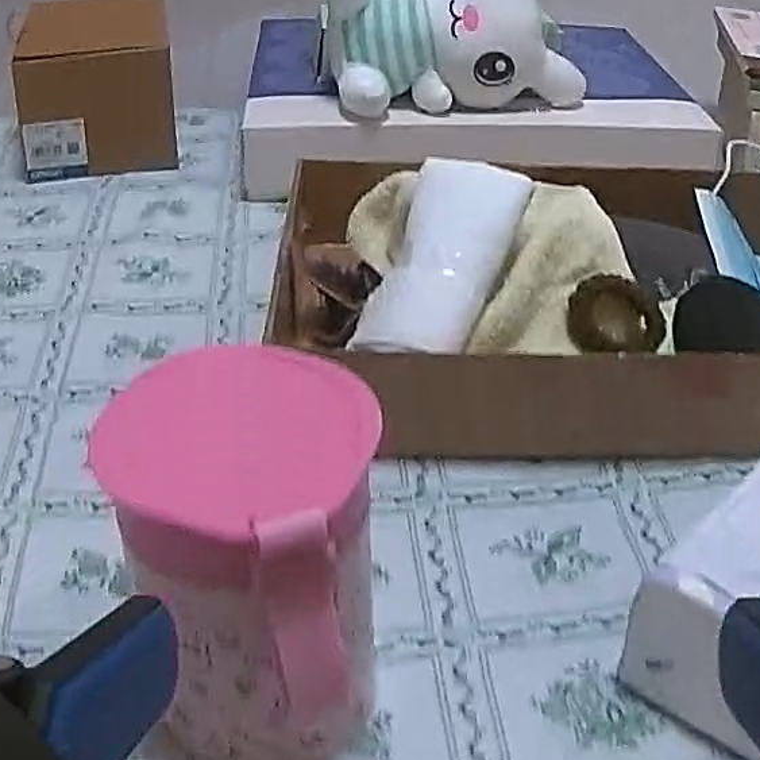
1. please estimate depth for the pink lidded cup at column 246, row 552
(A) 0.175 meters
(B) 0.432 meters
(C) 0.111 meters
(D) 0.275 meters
D
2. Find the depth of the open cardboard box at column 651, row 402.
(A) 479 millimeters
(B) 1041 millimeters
A
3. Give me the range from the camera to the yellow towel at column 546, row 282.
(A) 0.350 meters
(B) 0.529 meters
B
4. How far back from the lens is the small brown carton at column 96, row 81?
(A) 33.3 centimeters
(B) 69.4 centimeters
B
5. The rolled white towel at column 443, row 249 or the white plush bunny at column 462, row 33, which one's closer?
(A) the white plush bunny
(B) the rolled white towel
B
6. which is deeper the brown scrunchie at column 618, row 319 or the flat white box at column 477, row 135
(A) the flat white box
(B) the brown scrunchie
A
